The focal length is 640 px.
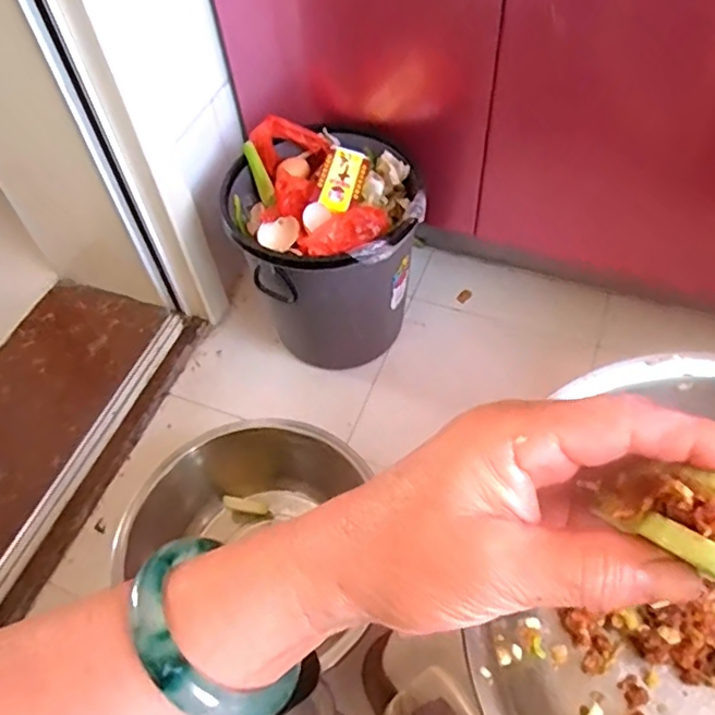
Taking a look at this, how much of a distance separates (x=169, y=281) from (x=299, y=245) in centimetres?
31.3

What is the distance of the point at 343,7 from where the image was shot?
3.439 feet

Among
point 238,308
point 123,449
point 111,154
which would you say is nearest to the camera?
point 111,154

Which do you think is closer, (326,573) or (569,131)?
(326,573)

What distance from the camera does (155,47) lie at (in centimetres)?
78.5

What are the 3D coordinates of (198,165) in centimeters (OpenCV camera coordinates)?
(-22.1, -26.8, 89.6)

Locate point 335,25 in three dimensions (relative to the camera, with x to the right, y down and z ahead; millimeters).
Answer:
(-37, -546, 1054)

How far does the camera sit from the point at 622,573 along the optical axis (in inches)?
7.23

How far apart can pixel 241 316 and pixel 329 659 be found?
57.6 centimetres

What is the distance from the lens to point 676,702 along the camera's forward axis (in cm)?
29.7

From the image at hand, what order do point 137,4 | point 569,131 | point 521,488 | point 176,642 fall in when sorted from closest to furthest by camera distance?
1. point 521,488
2. point 176,642
3. point 137,4
4. point 569,131

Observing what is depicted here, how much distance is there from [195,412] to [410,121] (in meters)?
0.551

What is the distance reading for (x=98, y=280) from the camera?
1.264 m

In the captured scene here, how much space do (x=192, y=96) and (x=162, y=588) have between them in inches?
30.42

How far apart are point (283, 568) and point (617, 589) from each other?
10.5 centimetres

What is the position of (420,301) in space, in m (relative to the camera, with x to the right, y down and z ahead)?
(0.105, -0.094, 1.073)

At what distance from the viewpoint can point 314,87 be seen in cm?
95.7

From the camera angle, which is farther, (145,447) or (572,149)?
(572,149)

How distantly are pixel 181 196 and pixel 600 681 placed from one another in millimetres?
790

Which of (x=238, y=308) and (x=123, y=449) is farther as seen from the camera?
(x=238, y=308)

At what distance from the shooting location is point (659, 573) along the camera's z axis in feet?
0.602

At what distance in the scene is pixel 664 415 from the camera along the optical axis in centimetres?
18.2

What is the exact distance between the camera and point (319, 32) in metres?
1.055
